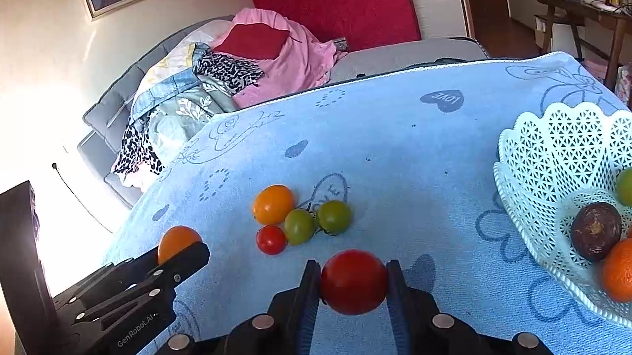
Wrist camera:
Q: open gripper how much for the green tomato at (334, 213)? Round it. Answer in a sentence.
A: A grasp on the green tomato at (334, 213) requires a jaw opening of about 3cm.
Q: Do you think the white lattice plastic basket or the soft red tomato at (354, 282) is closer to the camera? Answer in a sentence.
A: Of the white lattice plastic basket and the soft red tomato at (354, 282), the shallower in depth is the soft red tomato.
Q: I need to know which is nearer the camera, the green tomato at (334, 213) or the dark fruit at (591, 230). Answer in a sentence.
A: Of the two, the green tomato at (334, 213) and the dark fruit at (591, 230), the one nearest the camera is the dark fruit.
